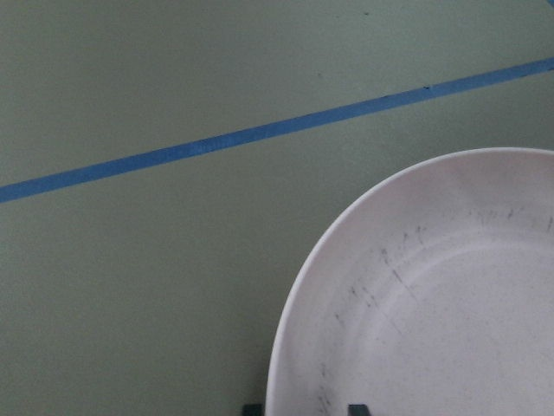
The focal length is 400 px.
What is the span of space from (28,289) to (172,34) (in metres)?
0.18

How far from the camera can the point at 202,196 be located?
21.3 centimetres

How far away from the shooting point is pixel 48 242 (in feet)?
0.65

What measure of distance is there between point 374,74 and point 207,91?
0.351 feet

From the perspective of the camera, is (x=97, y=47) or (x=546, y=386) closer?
(x=546, y=386)

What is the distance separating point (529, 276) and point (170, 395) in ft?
0.57

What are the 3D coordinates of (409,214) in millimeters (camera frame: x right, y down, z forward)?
(62, 2, 188)

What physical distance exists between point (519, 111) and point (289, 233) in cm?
16.7

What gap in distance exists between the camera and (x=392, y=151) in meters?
0.23

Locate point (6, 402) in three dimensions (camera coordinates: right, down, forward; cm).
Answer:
(-11.2, 7.9, 16.5)

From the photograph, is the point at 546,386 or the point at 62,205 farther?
the point at 62,205

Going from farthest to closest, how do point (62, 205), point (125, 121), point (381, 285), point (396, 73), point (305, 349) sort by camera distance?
point (396, 73), point (125, 121), point (62, 205), point (381, 285), point (305, 349)

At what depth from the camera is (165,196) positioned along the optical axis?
0.698 feet

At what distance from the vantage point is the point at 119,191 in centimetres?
21.3

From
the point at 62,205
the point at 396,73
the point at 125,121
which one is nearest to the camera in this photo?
the point at 62,205

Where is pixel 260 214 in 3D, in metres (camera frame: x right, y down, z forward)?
(-0.009, 0.002, 0.209)

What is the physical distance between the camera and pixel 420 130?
23.8 centimetres

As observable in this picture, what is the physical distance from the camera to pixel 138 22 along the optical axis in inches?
10.86

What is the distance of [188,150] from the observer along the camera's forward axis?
0.23m

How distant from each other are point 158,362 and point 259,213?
84 millimetres

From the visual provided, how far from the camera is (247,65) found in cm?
26.0

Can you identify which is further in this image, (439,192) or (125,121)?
(125,121)

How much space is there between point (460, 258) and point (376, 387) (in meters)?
0.07
